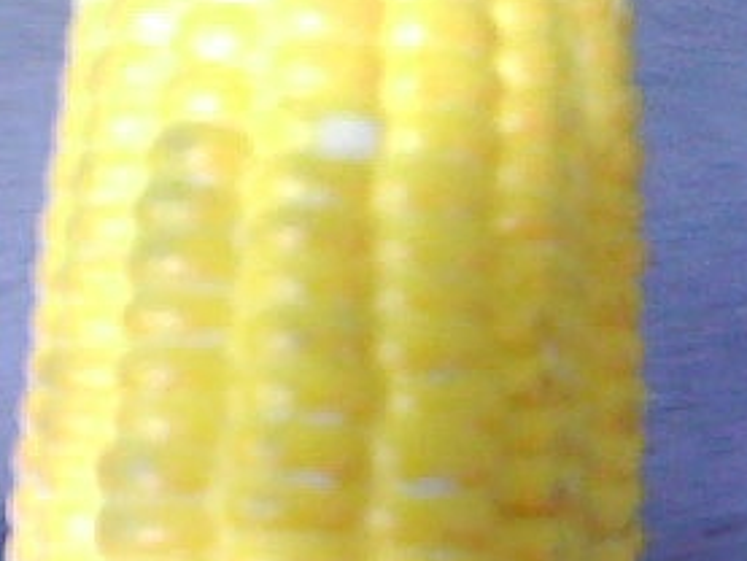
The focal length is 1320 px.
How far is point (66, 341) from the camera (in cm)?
8.4
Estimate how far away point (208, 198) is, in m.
0.081
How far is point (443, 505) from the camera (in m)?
0.077
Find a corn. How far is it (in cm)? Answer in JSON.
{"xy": [327, 503], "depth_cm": 7.6}
